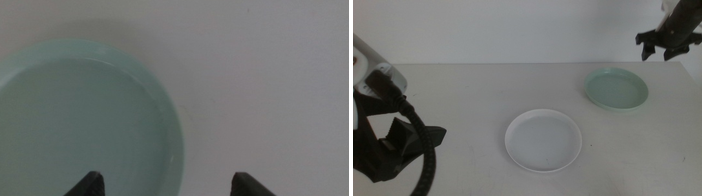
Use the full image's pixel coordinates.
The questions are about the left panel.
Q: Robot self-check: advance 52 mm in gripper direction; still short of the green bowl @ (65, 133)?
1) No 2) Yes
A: 2
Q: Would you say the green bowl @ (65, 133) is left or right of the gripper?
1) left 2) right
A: 1
